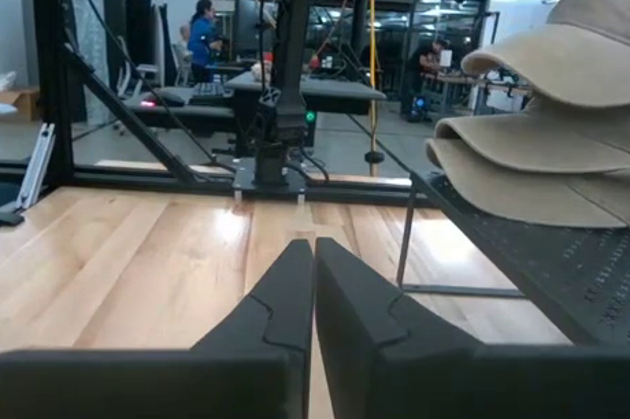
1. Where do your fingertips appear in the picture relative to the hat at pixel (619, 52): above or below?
below
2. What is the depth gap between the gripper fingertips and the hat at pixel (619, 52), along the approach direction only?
25.7 centimetres
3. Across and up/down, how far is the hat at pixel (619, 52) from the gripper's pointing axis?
right: 25.5 centimetres, up: 2.9 centimetres
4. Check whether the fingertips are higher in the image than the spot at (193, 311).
yes
